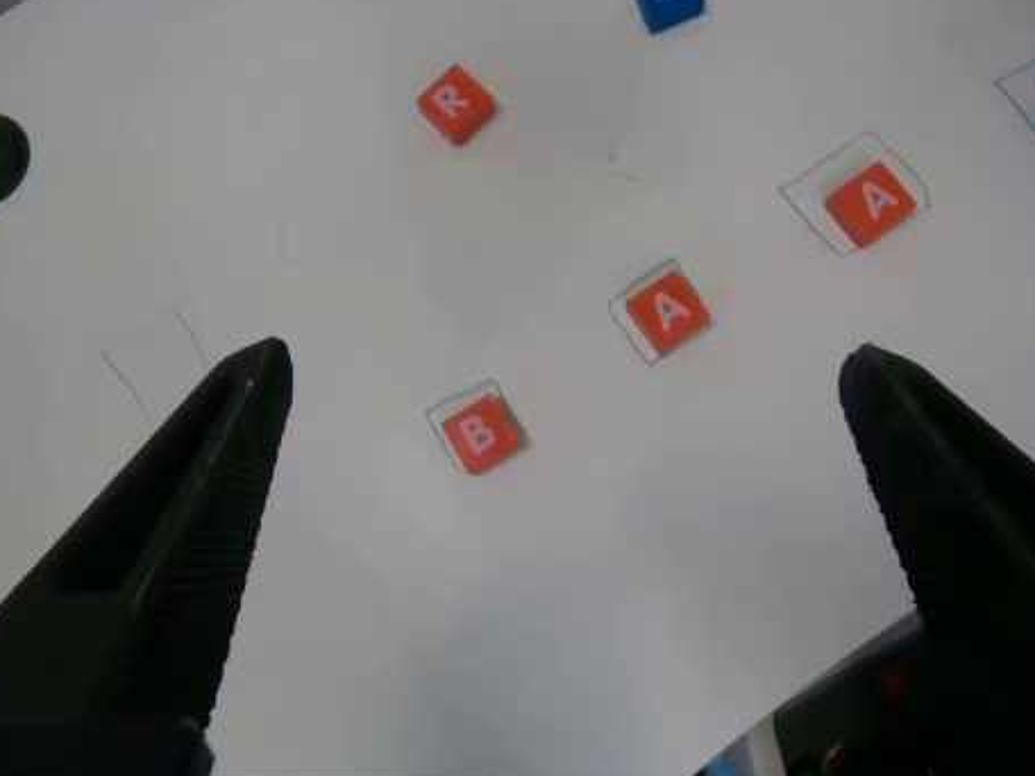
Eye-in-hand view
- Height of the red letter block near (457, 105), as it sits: 1.7 cm
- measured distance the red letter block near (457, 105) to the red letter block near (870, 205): 21.7 cm
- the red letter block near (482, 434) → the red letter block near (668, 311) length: 11.1 cm
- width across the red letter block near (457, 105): 3.3 cm
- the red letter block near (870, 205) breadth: 3.5 cm
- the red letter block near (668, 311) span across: 3.1 cm
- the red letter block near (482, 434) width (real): 3.2 cm
